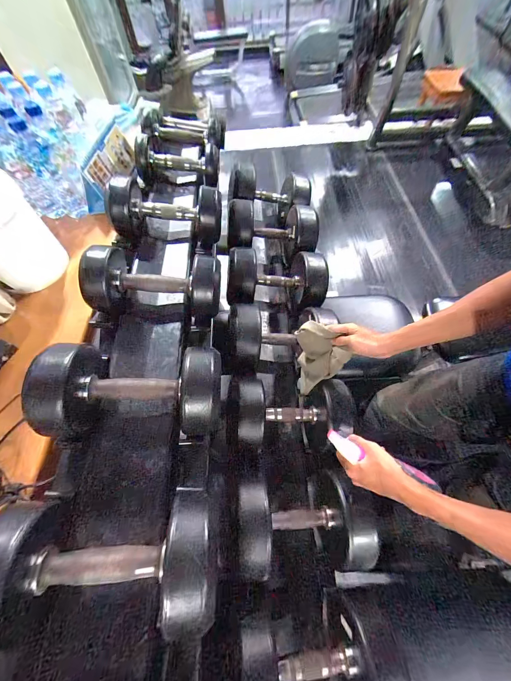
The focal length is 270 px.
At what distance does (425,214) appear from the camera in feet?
7.16

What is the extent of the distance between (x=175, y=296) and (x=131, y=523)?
380mm

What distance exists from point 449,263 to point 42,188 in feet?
8.32

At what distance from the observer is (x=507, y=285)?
41.9 cm

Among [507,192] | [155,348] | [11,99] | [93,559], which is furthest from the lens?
[507,192]

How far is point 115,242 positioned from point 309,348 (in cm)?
50.1

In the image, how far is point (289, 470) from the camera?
2.165ft

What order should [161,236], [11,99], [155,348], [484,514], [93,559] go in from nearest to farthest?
[93,559]
[484,514]
[155,348]
[161,236]
[11,99]

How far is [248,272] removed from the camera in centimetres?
79.7

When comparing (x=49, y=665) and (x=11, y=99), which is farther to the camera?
(x=11, y=99)

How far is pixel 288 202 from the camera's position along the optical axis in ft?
3.67

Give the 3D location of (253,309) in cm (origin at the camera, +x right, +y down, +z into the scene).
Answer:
(-0.5, -8.1, 70.5)

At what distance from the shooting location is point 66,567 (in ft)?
0.99

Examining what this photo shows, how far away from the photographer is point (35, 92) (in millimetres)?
705

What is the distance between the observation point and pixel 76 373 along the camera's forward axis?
44.5cm

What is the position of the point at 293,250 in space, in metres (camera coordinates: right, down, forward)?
(0.134, -0.318, 0.963)

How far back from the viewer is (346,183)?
2.46 m

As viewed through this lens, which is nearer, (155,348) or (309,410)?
(155,348)

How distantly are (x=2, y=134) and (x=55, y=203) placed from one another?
164 millimetres

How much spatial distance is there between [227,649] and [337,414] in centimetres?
44.0

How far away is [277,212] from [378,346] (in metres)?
0.85

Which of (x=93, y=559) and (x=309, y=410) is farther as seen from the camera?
(x=309, y=410)

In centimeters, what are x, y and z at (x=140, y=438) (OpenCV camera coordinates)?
(-18.1, 15.4, 42.6)
